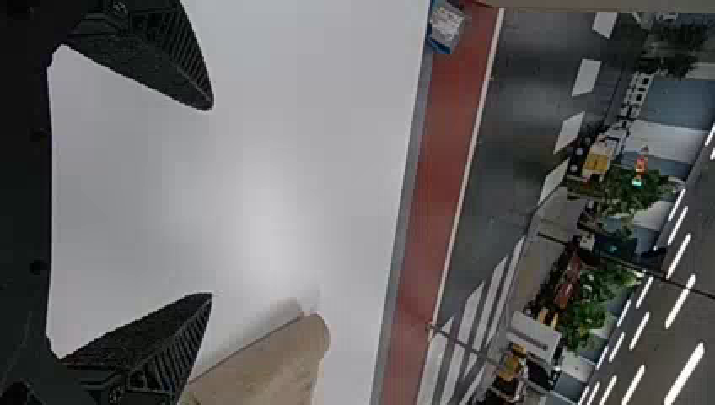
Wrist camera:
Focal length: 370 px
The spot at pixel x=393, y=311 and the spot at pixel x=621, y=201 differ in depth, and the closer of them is the spot at pixel x=393, y=311.
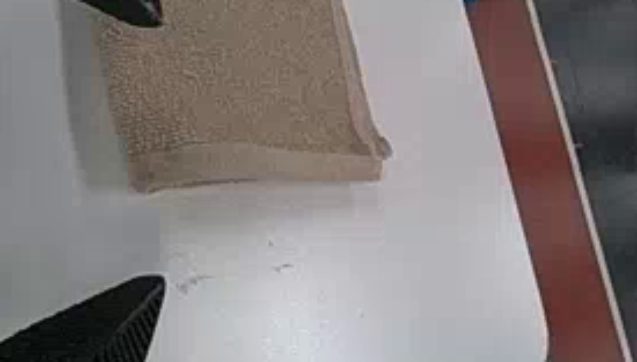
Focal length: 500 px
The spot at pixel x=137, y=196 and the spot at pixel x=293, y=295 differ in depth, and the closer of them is the spot at pixel x=137, y=196.
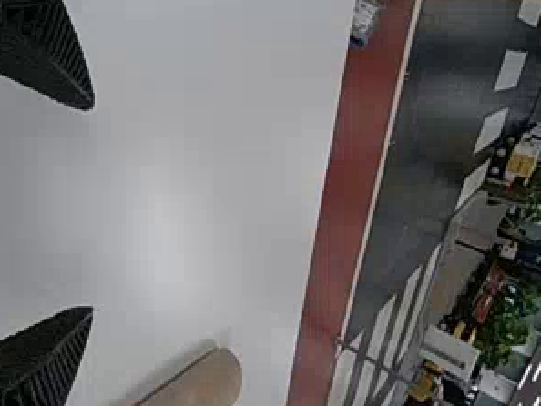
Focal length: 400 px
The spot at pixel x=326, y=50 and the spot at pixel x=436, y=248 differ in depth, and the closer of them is the spot at pixel x=326, y=50.
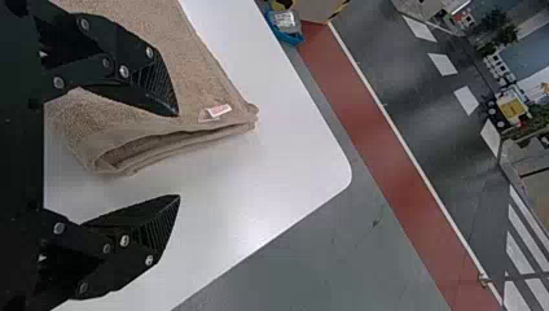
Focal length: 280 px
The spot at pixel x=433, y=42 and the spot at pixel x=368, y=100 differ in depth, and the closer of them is the spot at pixel x=368, y=100.
